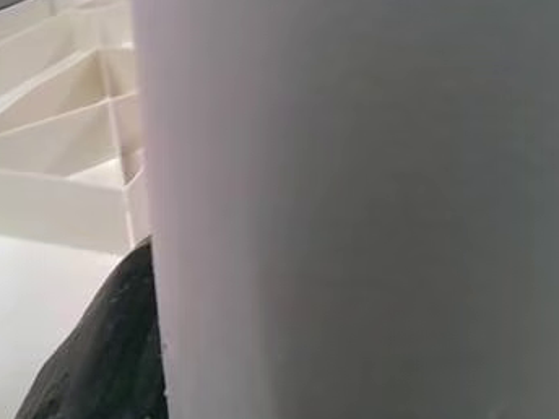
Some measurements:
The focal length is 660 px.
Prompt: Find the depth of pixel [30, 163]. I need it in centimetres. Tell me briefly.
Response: From the viewpoint of this photo, pixel [30, 163] is 32.1cm away.

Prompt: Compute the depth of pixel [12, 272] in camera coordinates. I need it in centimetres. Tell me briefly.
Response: The distance from the camera to pixel [12, 272] is 26.4cm.

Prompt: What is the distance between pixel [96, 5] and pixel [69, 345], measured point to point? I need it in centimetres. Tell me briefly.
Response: The 3D distance between pixel [96, 5] and pixel [69, 345] comes to 53.7cm.

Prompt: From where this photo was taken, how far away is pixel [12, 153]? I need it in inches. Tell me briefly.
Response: The camera is separated from pixel [12, 153] by 12.6in.

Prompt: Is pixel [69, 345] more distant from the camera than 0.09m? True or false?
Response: False

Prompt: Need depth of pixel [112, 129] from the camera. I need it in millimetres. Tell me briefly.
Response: Pixel [112, 129] sits 348mm from the camera.

